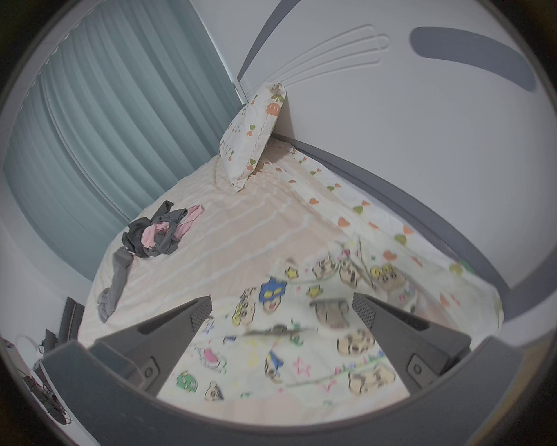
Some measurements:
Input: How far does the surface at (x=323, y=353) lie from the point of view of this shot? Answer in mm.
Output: 134mm
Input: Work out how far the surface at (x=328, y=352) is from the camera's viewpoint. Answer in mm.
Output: 133mm
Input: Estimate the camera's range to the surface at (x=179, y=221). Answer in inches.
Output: 22.0in
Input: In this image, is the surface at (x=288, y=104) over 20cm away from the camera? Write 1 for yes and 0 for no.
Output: 1
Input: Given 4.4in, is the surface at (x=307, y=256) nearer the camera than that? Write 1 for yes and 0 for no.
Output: 0
